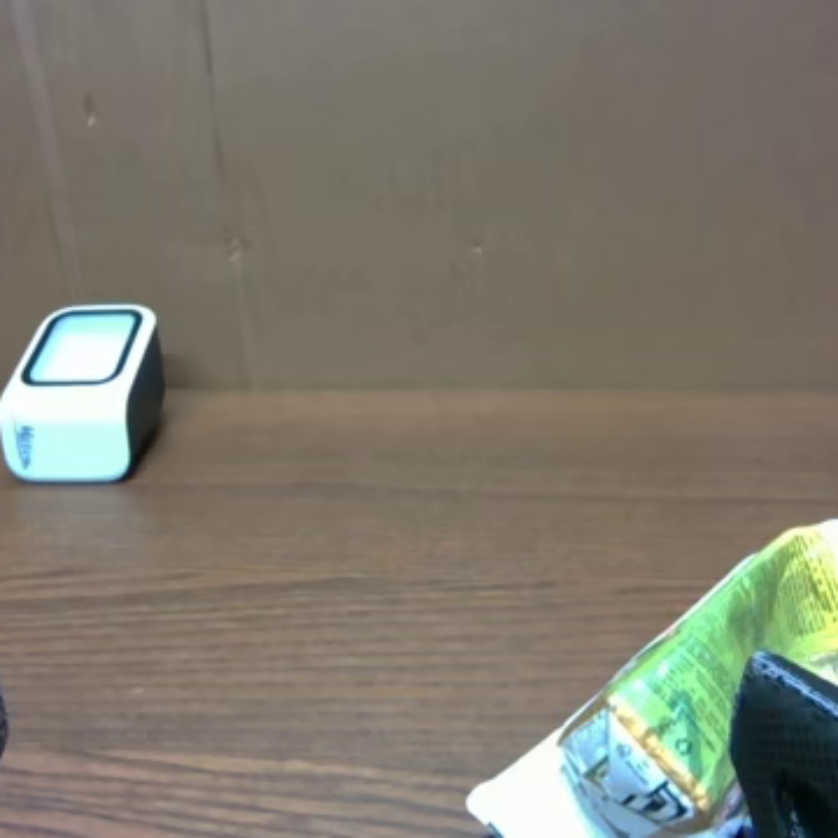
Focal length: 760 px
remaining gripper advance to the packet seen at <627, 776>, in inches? I'd say 3in.
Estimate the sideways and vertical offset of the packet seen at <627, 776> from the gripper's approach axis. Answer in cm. It's 7cm right and 11cm down.
